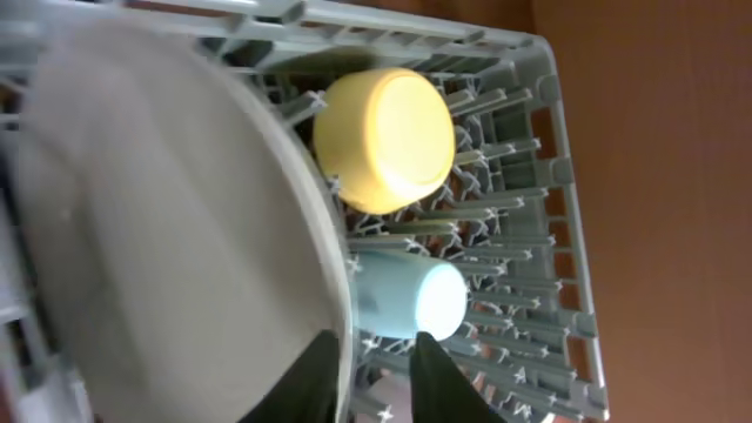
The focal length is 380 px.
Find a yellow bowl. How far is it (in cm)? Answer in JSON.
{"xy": [383, 139], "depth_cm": 26.2}
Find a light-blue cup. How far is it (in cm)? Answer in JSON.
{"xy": [411, 297], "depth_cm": 26.2}
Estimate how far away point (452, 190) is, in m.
0.45
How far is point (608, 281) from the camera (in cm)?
59.4
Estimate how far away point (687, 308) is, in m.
0.53
